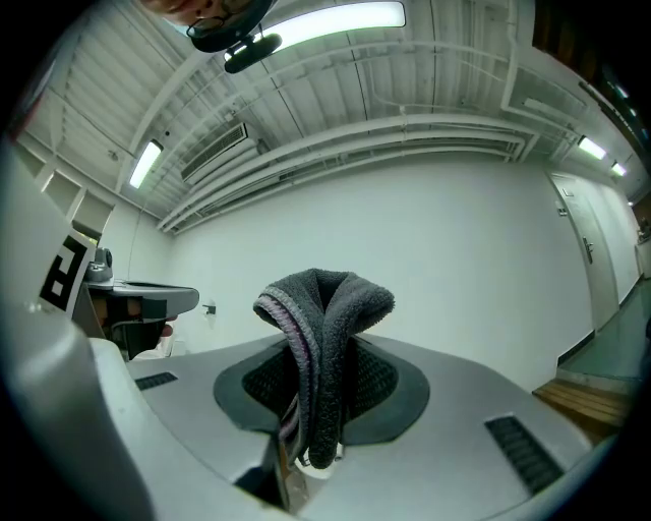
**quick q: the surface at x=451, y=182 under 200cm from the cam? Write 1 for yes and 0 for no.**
1

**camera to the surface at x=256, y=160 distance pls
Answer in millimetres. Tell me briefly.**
The camera sees the surface at x=256, y=160 at a depth of 1315mm.

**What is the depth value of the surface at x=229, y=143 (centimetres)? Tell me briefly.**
The camera is separated from the surface at x=229, y=143 by 117.0cm.

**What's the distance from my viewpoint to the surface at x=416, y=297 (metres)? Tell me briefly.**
In this image, the depth of the surface at x=416, y=297 is roughly 0.987m.

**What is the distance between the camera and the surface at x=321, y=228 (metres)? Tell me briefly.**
The surface at x=321, y=228 lies at roughly 1.418m from the camera.

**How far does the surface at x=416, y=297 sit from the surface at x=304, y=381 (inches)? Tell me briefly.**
The estimated distance from the surface at x=416, y=297 to the surface at x=304, y=381 is 45.2in.

